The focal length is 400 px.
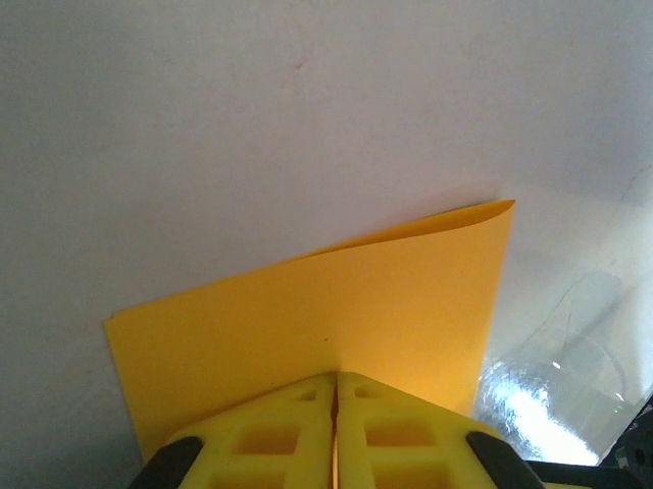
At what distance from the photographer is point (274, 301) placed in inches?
2.94

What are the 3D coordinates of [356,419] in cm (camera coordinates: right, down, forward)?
(0.5, 3.0, 6.9)

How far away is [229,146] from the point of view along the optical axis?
0.198 feet

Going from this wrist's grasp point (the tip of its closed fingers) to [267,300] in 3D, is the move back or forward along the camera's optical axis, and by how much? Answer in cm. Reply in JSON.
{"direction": "back", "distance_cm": 2.0}

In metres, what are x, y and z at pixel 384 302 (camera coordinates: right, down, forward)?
(0.013, 0.014, 0.094)

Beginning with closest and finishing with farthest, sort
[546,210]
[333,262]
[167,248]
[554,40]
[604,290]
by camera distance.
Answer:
1. [167,248]
2. [333,262]
3. [554,40]
4. [546,210]
5. [604,290]

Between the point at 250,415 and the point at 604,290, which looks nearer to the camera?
the point at 250,415

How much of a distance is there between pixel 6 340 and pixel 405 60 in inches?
3.03

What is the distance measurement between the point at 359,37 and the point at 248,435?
0.234ft

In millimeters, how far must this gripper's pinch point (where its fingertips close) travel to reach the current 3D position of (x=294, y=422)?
25

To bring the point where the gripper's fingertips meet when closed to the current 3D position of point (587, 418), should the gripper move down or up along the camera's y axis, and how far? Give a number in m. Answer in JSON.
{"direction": "down", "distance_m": 0.080}

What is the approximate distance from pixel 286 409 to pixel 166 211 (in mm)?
41

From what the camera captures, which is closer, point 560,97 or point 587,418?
point 560,97

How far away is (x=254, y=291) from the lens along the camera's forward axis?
0.071m

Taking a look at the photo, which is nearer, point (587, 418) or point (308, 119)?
point (308, 119)

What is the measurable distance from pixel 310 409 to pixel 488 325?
0.262 ft

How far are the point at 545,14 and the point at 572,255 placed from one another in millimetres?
94

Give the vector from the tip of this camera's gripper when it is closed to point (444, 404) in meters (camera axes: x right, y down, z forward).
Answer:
(0.037, 0.017, 0.036)

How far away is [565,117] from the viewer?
0.387 feet

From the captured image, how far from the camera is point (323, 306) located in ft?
0.271

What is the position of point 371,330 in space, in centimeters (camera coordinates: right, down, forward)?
(1.1, 2.0, 9.4)

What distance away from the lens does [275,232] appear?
0.070m

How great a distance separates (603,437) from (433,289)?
319 mm

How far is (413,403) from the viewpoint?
0.074 m

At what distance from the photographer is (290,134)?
0.066m

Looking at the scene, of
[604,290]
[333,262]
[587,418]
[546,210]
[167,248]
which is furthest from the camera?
[587,418]

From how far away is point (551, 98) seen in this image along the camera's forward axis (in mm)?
110
